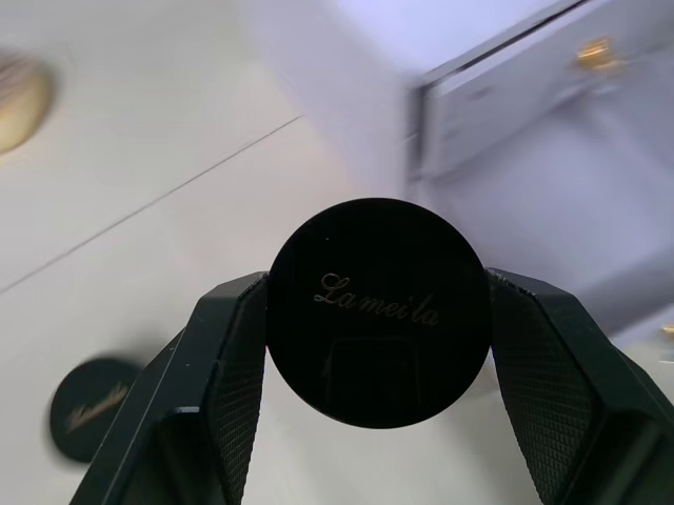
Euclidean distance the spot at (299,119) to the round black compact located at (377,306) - 24.7 centimetres
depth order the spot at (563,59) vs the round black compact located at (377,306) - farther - the spot at (563,59)
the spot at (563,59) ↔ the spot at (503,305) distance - 13.9 centimetres
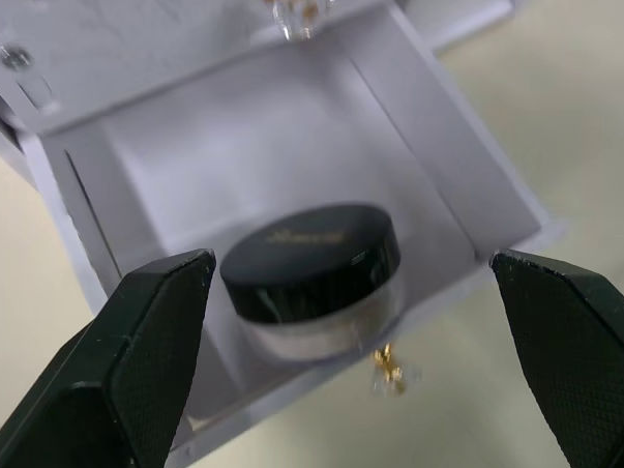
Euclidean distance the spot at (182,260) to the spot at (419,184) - 12.3 centimetres
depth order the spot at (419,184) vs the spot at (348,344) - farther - the spot at (419,184)
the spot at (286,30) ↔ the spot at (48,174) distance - 8.6 centimetres
